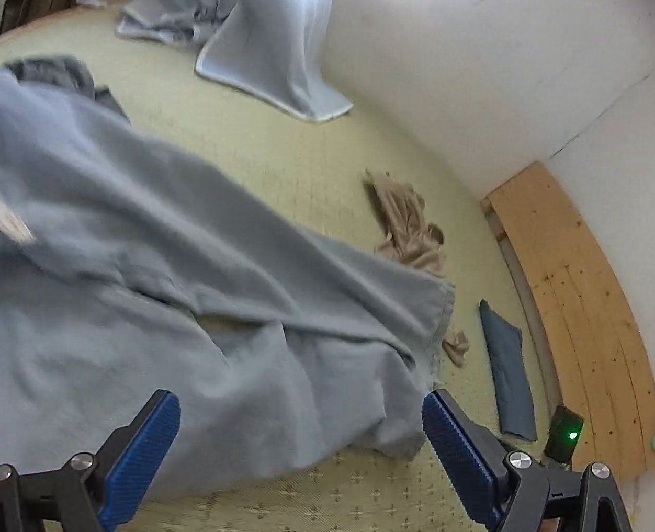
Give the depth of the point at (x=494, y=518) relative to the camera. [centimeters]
Approximately 5.5 cm.
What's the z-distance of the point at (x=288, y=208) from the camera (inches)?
Approximately 20.5 in.
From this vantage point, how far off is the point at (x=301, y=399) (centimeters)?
Approximately 32.3 cm.
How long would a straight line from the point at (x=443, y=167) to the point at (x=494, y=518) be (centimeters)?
Approximately 164.9 cm.
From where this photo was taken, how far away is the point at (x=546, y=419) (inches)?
Approximately 34.2 in.
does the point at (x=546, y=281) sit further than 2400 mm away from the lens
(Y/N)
N.
